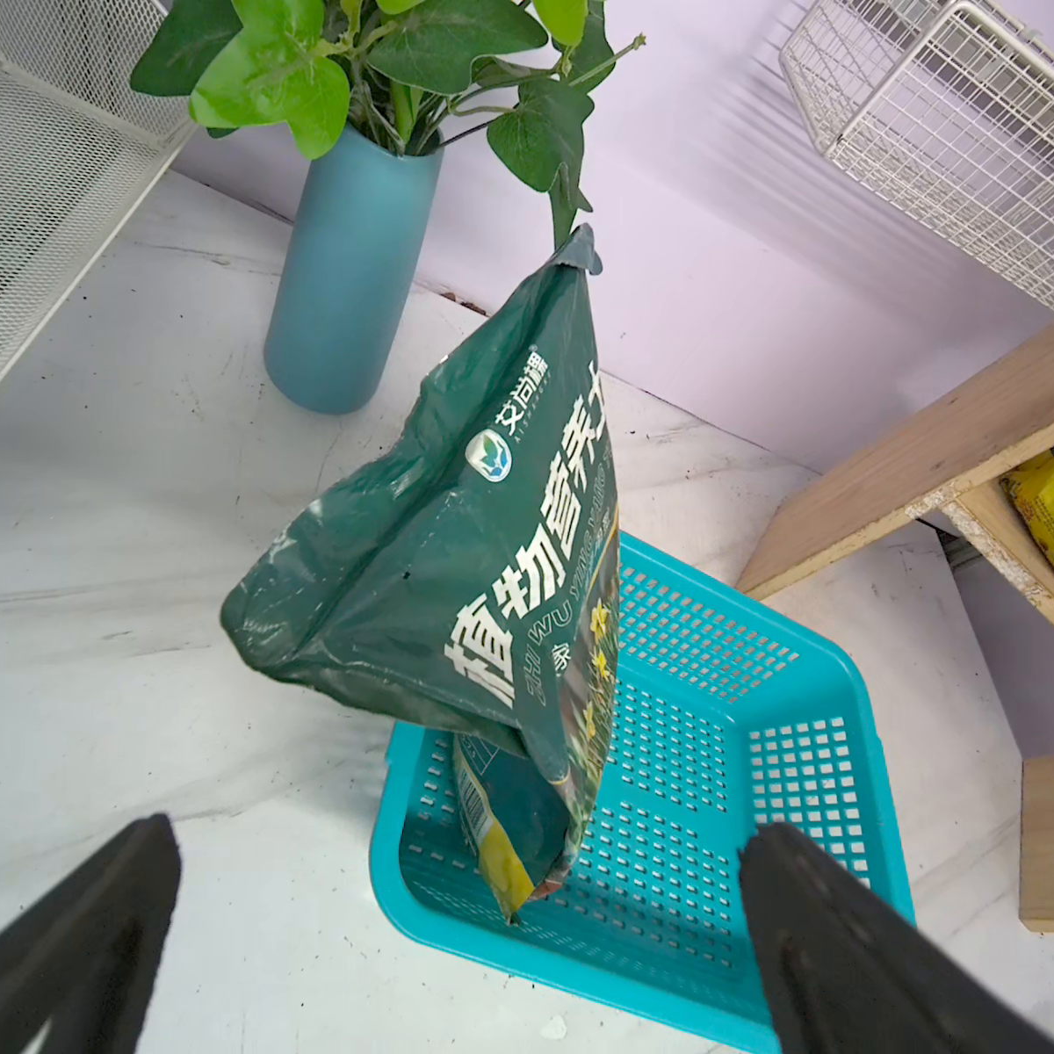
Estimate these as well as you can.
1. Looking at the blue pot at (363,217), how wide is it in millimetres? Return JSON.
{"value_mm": 84}
